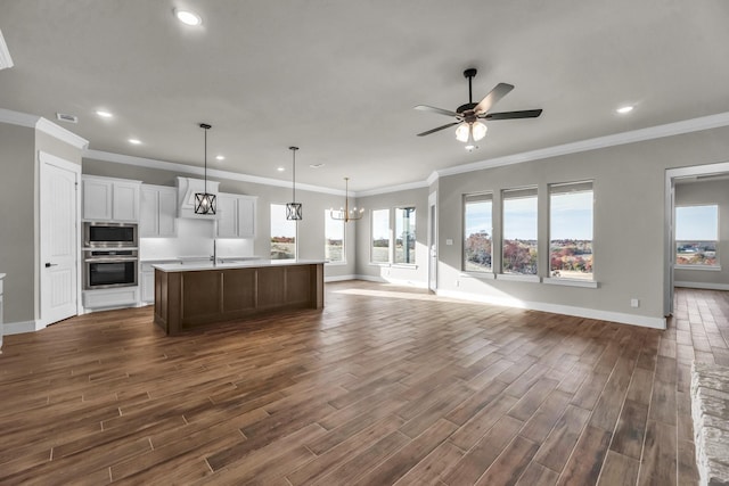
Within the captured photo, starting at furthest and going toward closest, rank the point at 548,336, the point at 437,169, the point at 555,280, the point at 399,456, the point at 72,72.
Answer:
the point at 437,169 > the point at 555,280 > the point at 548,336 > the point at 72,72 > the point at 399,456

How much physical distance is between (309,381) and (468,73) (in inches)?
129

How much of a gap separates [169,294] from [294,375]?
2.48 metres

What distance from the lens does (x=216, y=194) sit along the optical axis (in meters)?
7.09

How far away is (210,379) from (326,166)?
5.12 meters

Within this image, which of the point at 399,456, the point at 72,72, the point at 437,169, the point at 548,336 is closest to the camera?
the point at 399,456

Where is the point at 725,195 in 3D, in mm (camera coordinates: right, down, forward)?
(8916, -1183, 7953)

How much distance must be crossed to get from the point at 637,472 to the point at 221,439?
2.45 m

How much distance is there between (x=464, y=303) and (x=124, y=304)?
6.51 metres

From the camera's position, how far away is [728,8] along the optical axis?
229cm

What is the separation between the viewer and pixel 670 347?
12.7 feet

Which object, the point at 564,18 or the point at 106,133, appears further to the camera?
the point at 106,133

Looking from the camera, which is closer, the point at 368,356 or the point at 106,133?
the point at 368,356

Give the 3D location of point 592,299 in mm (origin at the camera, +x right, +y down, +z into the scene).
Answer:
(3787, 944, 5332)

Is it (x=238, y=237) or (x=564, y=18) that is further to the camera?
(x=238, y=237)

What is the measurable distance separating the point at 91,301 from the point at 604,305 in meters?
8.64

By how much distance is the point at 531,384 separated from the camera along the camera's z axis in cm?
288

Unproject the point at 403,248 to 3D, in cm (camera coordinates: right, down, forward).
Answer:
(116, 17, 952)

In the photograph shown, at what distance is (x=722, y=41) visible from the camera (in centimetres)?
267

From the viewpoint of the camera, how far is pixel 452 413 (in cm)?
238

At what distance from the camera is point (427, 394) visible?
8.79 feet

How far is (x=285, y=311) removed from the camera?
578 centimetres

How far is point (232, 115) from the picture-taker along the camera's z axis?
425cm
